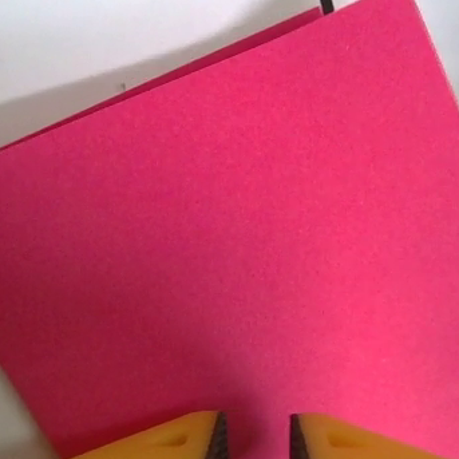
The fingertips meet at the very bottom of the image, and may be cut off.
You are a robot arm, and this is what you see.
Q: in the gripper frame, how should the end effector translate to align with the creased magenta-red paper sheet located at (261, 240)? Round it. Don't use digits.
=> zero centimetres right; three centimetres up
How much does the wrist need to advance for the fingertips to be even with the creased magenta-red paper sheet located at (261, 240)? Round it. Don't use digits.
=> two centimetres
